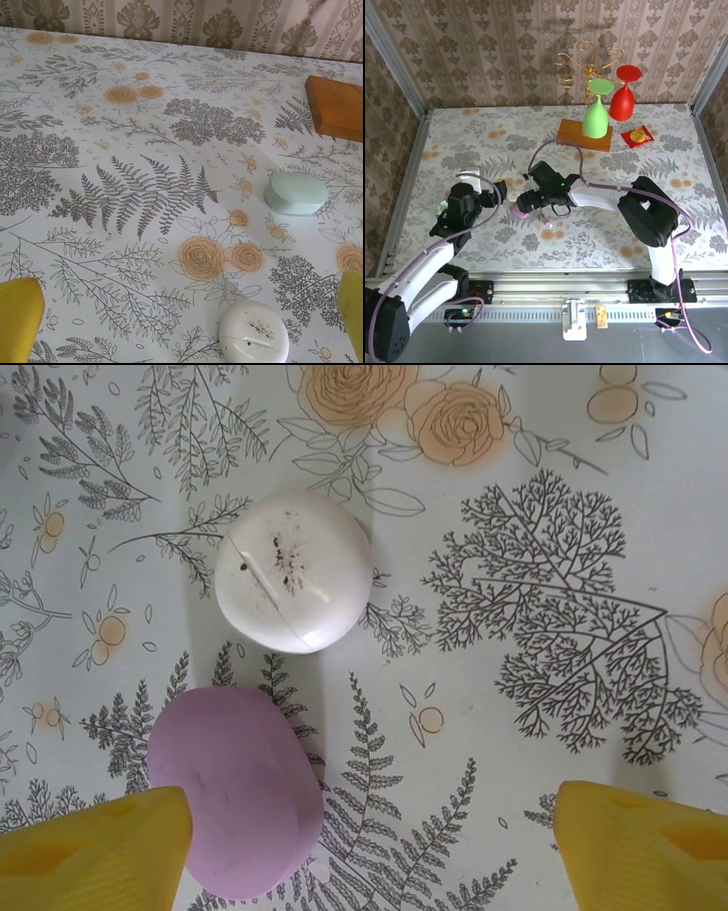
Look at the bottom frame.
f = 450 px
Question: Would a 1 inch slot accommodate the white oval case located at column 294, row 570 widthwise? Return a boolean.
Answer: false

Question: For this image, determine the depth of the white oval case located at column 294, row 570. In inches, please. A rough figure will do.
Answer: 5

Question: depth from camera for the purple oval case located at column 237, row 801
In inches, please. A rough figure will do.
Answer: 5

